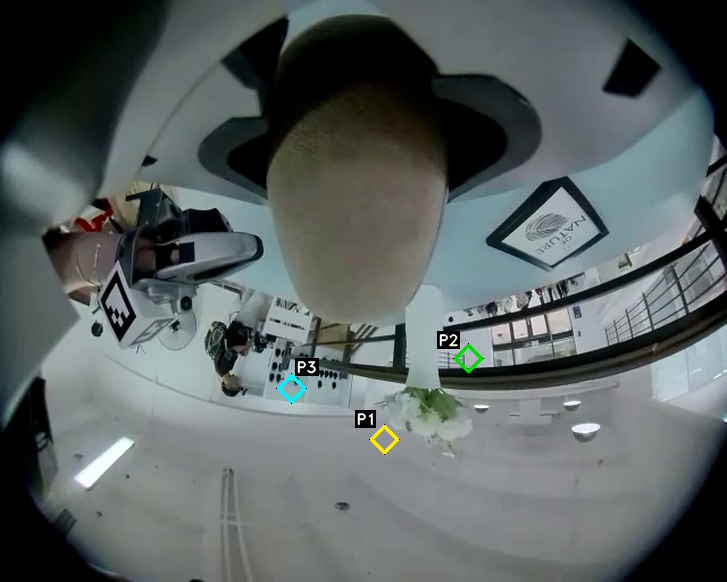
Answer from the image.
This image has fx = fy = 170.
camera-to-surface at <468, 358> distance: 5.20 m
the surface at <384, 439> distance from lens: 3.29 m
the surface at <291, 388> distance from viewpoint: 4.03 m
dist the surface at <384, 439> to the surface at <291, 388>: 2.69 m
